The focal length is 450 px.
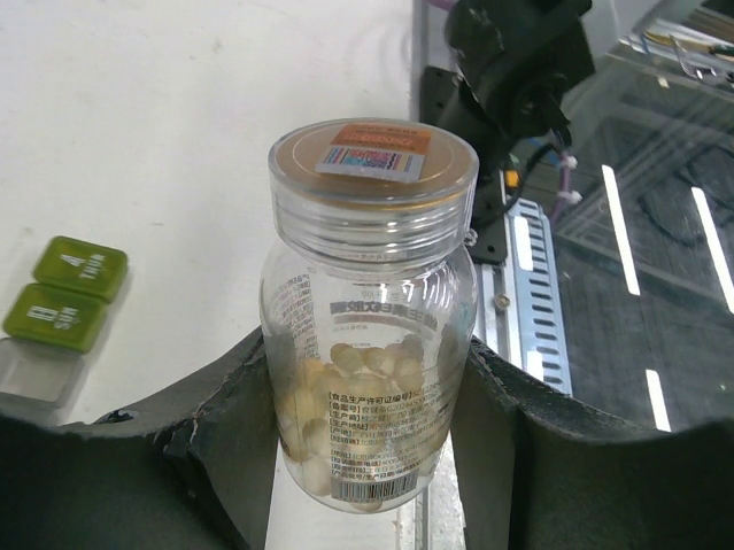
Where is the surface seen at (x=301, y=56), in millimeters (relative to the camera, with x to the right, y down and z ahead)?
(-56, -187, 386)

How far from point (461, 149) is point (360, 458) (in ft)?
0.239

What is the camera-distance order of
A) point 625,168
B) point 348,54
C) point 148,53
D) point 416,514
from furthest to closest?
point 625,168 → point 348,54 → point 148,53 → point 416,514

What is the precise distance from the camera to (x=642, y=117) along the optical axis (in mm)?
485

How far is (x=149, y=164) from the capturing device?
302 mm

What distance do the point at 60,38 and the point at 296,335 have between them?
1.199 ft

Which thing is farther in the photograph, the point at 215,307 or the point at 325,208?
the point at 215,307

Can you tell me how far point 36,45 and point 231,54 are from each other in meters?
0.135

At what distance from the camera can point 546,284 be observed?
1.148 feet

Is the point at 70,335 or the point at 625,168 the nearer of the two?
the point at 70,335

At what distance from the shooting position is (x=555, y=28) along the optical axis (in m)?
0.236

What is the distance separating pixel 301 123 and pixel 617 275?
28.7 cm

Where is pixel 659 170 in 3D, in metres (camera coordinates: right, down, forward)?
(0.297, -0.106, 0.453)

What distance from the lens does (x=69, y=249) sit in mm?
241

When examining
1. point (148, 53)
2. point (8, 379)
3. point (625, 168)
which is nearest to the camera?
point (8, 379)

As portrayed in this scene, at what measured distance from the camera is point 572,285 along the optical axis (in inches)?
14.03

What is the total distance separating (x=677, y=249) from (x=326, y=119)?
335mm

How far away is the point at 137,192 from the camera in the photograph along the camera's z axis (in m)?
0.291

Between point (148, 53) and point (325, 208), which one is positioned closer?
point (325, 208)

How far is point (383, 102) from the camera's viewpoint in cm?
38.9

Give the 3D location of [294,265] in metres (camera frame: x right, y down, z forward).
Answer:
(-0.014, -0.002, 0.088)

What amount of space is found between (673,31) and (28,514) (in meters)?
0.779

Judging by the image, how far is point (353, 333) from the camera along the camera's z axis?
88 millimetres
